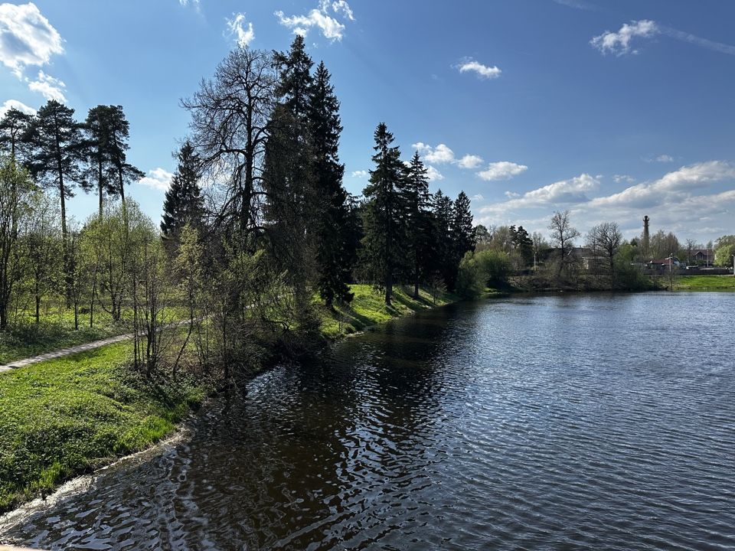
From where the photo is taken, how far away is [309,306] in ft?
80.2

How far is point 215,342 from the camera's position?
1752 cm

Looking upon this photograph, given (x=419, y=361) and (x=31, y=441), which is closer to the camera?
(x=31, y=441)

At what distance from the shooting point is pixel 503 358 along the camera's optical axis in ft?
77.9

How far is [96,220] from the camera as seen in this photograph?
85.5 feet

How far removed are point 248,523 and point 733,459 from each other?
39.8 ft

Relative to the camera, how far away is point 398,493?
9.70 metres

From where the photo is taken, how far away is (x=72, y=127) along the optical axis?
1350 inches

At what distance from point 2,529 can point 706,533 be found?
42.5 feet

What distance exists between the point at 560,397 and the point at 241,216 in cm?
1695

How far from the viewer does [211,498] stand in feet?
30.2

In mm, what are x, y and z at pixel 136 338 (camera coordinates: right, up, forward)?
(-8118, -2221, 15227)

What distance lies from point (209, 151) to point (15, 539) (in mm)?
18471

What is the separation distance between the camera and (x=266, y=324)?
2206 cm

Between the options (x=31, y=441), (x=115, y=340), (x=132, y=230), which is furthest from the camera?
(x=132, y=230)

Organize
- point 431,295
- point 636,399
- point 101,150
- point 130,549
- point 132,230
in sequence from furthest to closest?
point 431,295, point 101,150, point 132,230, point 636,399, point 130,549

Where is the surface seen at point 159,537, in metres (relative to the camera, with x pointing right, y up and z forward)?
(-3.78, -4.77, 7.87)

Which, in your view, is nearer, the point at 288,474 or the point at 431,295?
the point at 288,474

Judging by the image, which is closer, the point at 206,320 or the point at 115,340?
the point at 206,320

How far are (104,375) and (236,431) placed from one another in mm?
5305

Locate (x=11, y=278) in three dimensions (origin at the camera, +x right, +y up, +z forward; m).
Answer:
(-16.13, -0.16, 19.64)

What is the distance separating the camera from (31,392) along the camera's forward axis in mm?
12055

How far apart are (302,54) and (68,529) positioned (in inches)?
1153
